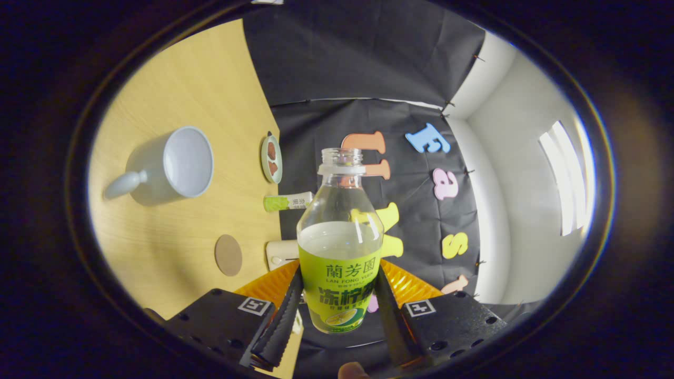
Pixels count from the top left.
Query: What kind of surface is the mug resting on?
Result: A light wood-look tabletop
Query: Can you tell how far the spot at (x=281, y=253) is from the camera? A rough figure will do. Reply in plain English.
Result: That's 19 inches.
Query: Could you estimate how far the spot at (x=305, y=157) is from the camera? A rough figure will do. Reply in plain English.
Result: About 33 inches from the camera.
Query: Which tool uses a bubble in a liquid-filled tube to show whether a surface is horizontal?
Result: A spirit level
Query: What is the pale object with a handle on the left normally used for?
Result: It is normally used for holding drinks.
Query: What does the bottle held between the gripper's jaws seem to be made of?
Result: It seems to be made of clear plastic.
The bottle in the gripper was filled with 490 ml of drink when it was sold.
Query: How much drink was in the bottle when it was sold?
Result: 490 ml
